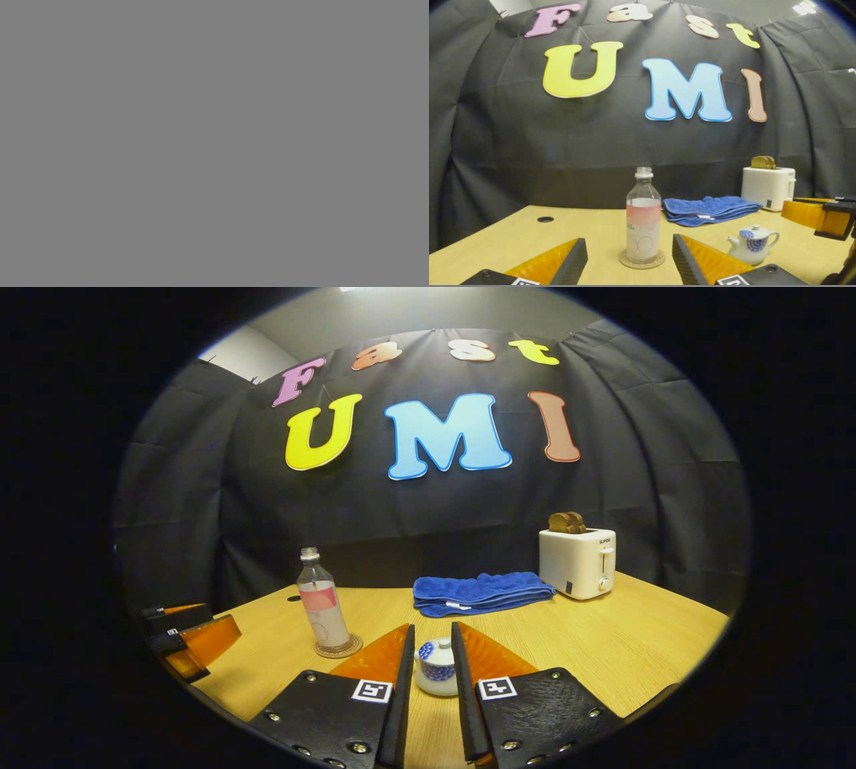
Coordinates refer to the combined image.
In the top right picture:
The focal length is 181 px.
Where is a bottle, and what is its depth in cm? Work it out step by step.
Position in the image: (644, 220)
Edge pixels: (626, 214), (660, 214)
Size in the image = 660 - 626 = 34 px
Actual size ≈ 6.1 cm
Depth = focal length * actual size / size in the image = 181 * 6.1 / 34 = 32.5 cm
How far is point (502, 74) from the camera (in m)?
0.66
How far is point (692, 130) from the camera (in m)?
0.66
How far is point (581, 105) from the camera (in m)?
0.66
